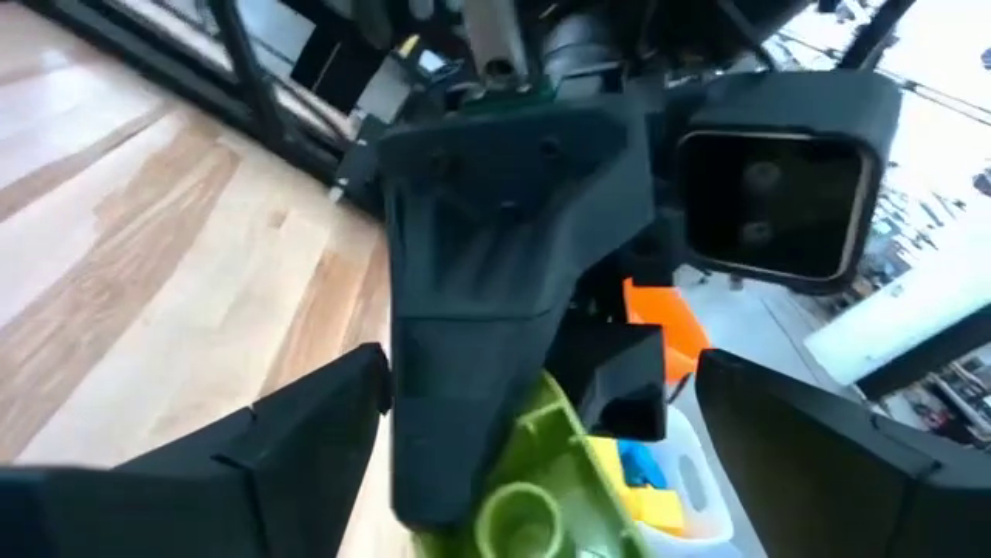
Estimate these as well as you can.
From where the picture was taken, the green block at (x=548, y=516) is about 8.0cm away.
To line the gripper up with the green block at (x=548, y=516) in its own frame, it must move 0.7cm down.
